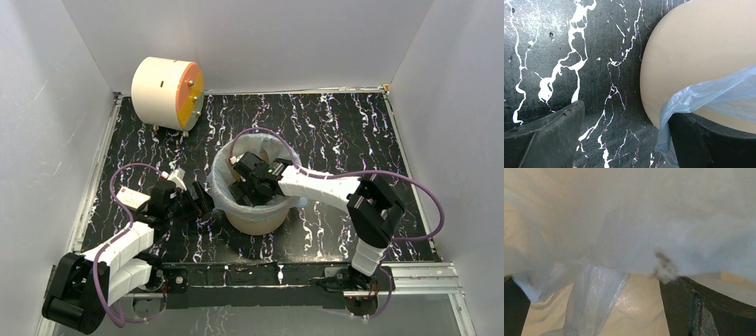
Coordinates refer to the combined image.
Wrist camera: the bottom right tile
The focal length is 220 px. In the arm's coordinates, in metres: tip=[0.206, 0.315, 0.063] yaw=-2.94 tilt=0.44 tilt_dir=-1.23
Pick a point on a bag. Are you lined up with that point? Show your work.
Bag: pixel (594, 293)
Where the gripper would land: (598, 257)
Offset right in the image ≈ -0.002 m
Offset up in the image ≈ -0.025 m
Image right, in the arm's axes = (cos(yaw), sin(yaw)) = (cos(-2.94), sin(-2.94)) = (-0.980, -0.200)
Image up, in the arm's axes = (-sin(yaw), cos(yaw)) = (0.200, -0.980)
Move = offset right × image right + offset up × image up = -0.002 × (-0.980, -0.200) + (-0.025) × (0.200, -0.980) = (-0.003, 0.025) m
Target = tip + move = (0.206, 0.315) + (-0.003, 0.025) = (0.203, 0.340) m
Distance to move = √((-0.003)² + 0.025²) = 0.025 m
Lined up (within 0.02 m)? 0.025 ≥ 0.02, so no
